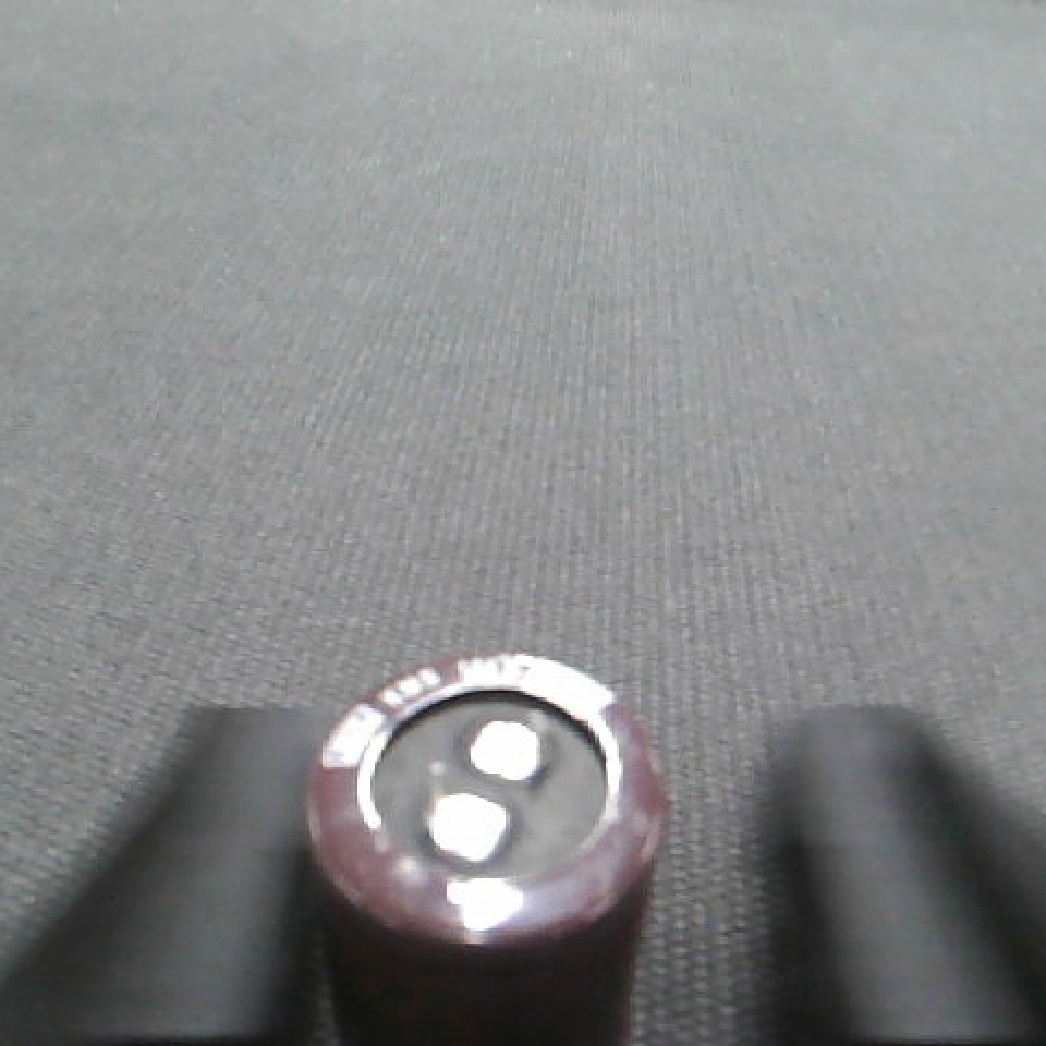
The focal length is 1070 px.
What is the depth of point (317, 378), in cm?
19.5
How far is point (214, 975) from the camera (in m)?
0.070
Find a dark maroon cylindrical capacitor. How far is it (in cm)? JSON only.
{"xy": [489, 794], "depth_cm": 8.2}
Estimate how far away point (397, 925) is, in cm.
7.5
